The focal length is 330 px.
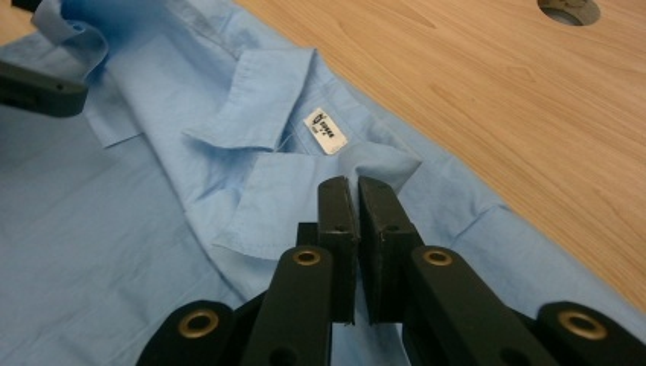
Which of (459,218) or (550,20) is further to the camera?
(550,20)

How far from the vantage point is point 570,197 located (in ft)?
0.62

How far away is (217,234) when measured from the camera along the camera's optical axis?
16.5 cm

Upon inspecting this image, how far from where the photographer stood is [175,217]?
0.18 metres

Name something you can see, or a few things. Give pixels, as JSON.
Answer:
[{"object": "small white label", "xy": [325, 131]}]

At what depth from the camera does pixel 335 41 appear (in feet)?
0.82

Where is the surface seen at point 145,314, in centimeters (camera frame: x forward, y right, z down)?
(15.7, -8.4, 6.3)

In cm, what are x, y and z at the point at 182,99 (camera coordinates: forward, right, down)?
(20.7, -8.8, -5.2)

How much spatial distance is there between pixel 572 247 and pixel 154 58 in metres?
0.28

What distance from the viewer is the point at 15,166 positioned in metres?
0.19

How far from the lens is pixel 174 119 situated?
0.20 metres

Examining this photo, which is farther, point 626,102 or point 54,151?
point 626,102

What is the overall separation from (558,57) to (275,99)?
218mm

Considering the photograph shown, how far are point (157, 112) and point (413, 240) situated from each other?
18.7 centimetres

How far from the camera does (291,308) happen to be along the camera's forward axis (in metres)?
0.06

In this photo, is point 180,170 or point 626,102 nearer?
point 180,170

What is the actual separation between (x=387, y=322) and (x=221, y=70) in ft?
0.60

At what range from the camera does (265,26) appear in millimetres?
237
